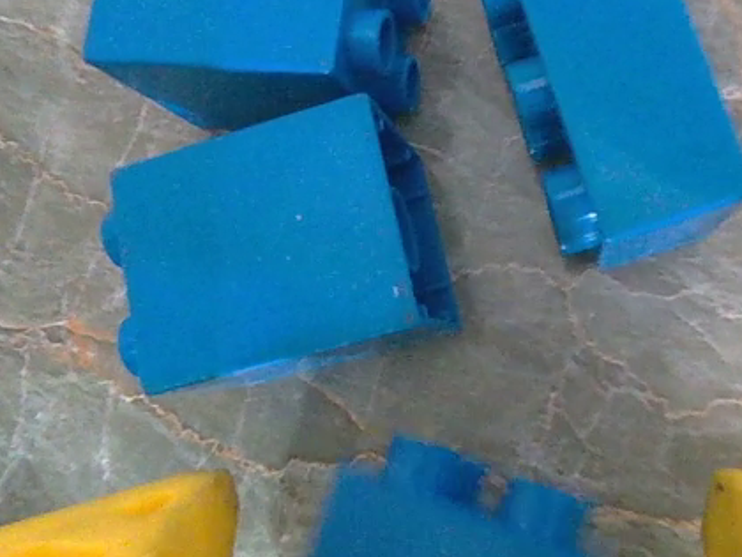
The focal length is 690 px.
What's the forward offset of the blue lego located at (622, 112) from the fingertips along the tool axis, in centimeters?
1.5 centimeters
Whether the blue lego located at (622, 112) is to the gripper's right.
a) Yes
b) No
a)
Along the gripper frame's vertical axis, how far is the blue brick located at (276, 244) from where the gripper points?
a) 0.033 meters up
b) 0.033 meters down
a)
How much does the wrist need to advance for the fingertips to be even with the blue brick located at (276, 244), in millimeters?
12 millimeters
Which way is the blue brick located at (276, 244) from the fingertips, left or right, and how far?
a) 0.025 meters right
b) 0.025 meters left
b)
